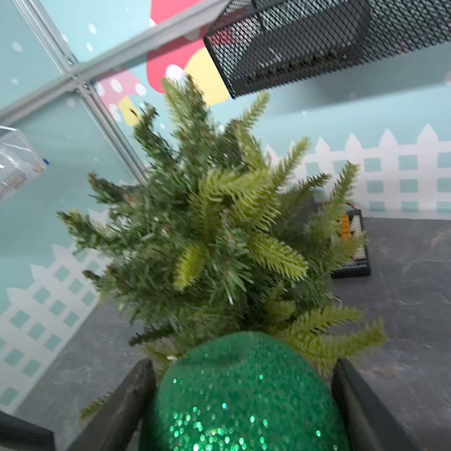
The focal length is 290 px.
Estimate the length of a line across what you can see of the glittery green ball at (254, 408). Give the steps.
Physical size ≈ 4.9 cm
Edge pixels: (151, 408), (338, 408)
Apparent size = 338 − 151 = 187 px
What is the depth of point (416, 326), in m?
0.419
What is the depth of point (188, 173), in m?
0.176
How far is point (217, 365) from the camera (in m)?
0.078
